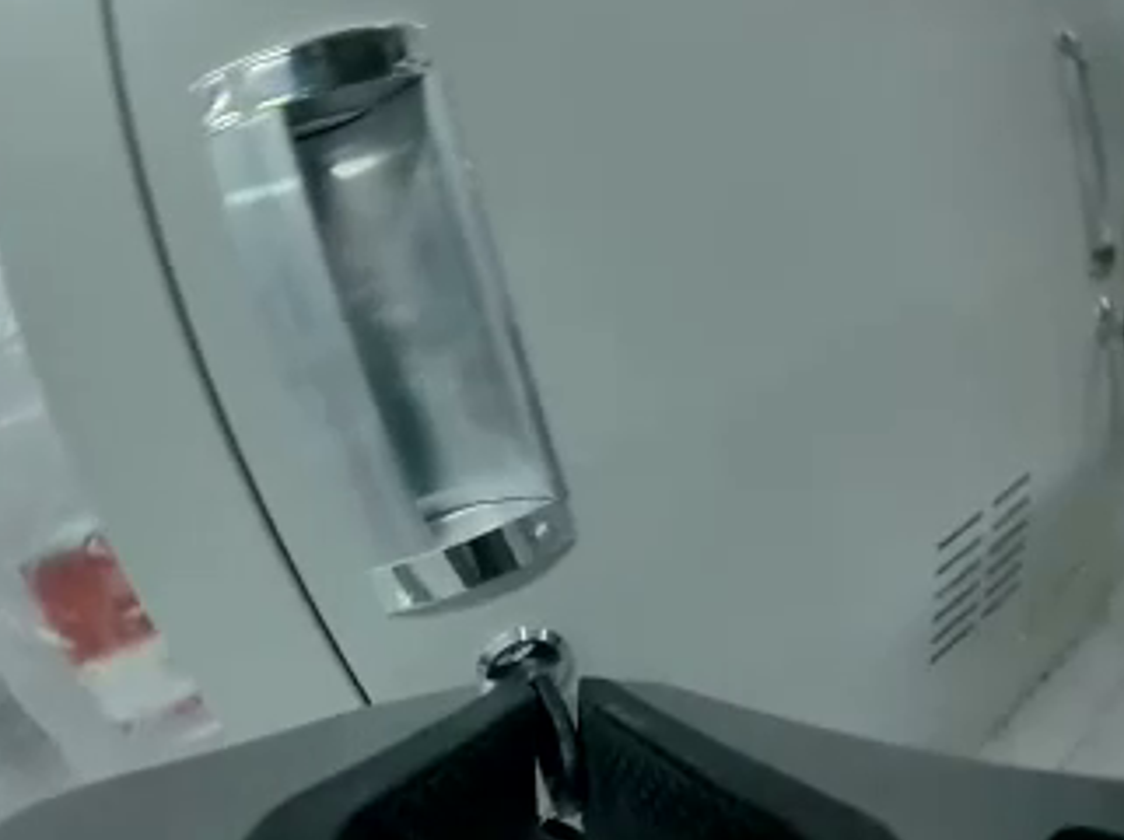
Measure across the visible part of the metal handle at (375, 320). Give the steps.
Actual span ≈ 4.7 cm
Endpoints: (279, 353), (498, 279)
Apparent span = √((498 − 279)² + (353 − 279)²) = 231 px
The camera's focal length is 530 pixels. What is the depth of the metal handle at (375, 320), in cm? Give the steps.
Depth = focal length × actual span ÷ apparent span = 530 × 4.7 ÷ 231 = 10.8 cm
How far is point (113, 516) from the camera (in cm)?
9.7
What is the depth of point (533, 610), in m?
0.122
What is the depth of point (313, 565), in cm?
10.8
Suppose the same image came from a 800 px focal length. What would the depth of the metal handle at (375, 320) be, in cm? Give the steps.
Depth = focal length × actual span ÷ apparent span = 800 × 4.7 ÷ 231 = 16.3 cm
